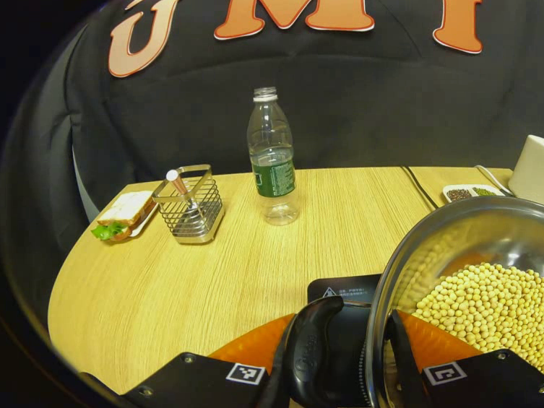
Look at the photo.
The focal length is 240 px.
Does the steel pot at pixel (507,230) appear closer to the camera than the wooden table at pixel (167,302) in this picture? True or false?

True

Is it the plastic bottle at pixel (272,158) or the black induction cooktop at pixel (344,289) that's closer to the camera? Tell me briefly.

The black induction cooktop, it seems.

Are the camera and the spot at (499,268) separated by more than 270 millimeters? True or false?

False

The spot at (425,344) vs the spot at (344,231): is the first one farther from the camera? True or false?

False

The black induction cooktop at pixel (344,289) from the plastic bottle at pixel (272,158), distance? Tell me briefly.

The distance is about 202 millimeters.

